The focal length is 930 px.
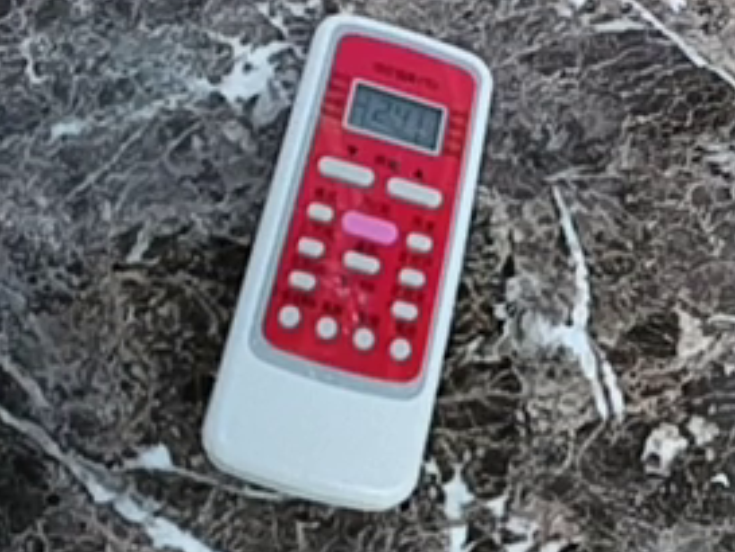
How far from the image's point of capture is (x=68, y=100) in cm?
24.7

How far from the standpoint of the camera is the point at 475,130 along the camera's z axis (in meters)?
0.256

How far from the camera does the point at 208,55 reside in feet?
0.859

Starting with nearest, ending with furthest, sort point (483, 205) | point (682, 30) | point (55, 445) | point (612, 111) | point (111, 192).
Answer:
point (55, 445) → point (111, 192) → point (483, 205) → point (612, 111) → point (682, 30)

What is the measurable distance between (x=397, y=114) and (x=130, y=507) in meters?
0.126

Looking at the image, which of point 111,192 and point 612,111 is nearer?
point 111,192

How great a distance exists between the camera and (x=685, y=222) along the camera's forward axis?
285 millimetres

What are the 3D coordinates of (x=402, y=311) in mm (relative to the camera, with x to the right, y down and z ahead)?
(9, 9, 233)

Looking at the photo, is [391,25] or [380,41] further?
[391,25]

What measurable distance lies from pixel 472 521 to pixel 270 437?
2.41 inches

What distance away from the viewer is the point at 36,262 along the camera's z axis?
9.09 inches

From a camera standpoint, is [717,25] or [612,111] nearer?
[612,111]

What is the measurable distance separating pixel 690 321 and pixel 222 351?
14.3 cm

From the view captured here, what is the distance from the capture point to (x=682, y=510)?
0.835ft

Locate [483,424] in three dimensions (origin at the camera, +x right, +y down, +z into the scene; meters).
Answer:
(0.032, 0.040, 0.248)

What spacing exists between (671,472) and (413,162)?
0.117 metres

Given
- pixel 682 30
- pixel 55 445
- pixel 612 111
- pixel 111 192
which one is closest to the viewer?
pixel 55 445

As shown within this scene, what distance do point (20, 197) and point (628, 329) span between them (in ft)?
0.582

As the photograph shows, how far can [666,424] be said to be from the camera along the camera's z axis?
261 mm

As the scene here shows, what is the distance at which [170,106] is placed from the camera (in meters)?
0.254

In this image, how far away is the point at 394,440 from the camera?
224 mm

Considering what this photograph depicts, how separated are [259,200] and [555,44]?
115 millimetres

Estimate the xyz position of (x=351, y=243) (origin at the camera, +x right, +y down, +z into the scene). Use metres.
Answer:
(-0.004, -0.008, 0.236)
